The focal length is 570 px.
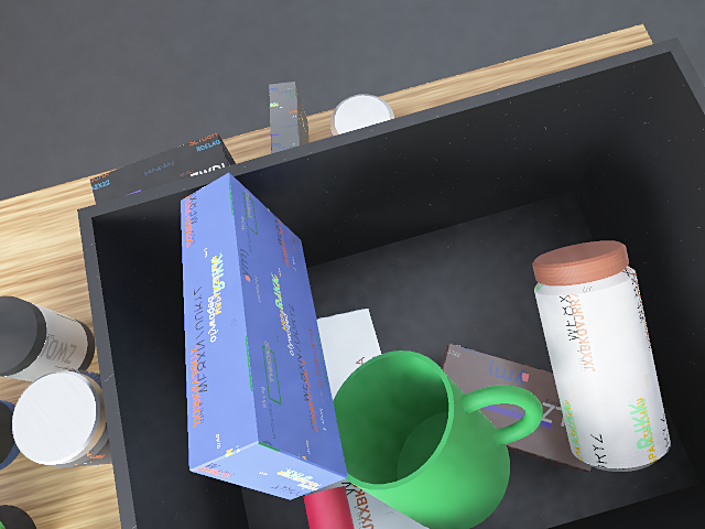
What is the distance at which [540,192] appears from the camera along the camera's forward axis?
0.551m

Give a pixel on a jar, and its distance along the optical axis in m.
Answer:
(602,356), 0.368 m

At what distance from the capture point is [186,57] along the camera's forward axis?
1.413m

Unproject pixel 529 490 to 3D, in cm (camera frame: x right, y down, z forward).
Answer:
(15.3, 19.6, 49.7)

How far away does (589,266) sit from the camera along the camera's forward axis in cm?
36.2

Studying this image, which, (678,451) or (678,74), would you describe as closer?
(678,74)

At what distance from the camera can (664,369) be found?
492 mm

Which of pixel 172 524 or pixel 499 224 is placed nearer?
pixel 172 524

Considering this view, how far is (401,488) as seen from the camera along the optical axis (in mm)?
302

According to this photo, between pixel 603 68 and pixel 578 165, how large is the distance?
156mm

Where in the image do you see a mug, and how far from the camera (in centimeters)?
(410,427), 41.0 centimeters

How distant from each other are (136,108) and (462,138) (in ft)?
3.879

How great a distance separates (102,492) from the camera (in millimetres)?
527

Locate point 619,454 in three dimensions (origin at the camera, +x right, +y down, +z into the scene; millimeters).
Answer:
(176, 125, 379)

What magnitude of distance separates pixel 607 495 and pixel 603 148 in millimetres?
296

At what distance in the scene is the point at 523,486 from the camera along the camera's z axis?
499 mm

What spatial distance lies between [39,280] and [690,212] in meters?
0.592

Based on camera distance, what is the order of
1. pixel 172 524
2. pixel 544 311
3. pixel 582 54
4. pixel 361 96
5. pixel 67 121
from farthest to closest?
1. pixel 67 121
2. pixel 582 54
3. pixel 361 96
4. pixel 544 311
5. pixel 172 524

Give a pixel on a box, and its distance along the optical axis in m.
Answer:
(253,349), 0.282 m

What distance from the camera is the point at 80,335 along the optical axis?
54.5cm
